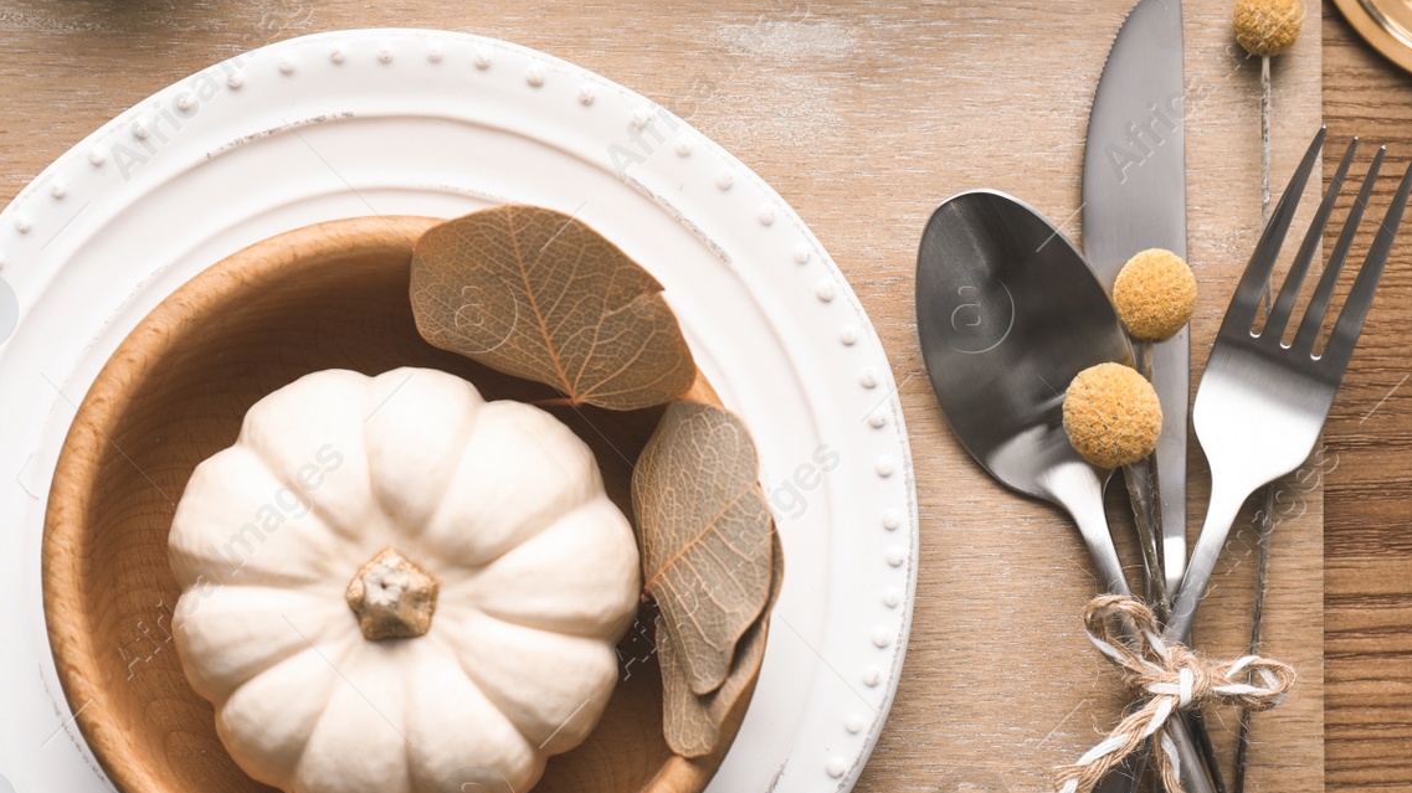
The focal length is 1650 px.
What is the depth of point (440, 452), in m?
0.298
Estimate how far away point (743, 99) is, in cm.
35.5
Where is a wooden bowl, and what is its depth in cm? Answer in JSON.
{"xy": [138, 600], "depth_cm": 32.8}
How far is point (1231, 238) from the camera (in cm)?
35.5
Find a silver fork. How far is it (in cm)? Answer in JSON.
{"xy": [1247, 454], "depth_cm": 34.5}
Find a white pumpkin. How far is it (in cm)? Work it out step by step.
Position in the image: (399, 597)
Endpoints: (272, 395), (525, 788)
Span in pixels = sqrt((525 - 272)^2 + (788 - 395)^2) = 467 px
Real span: about 8.5 cm
Depth = focal length * real span / span in pixels = 1650 * 8.5 / 467 = 30.0 cm
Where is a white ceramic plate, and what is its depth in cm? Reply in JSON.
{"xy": [224, 206], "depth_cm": 33.3}
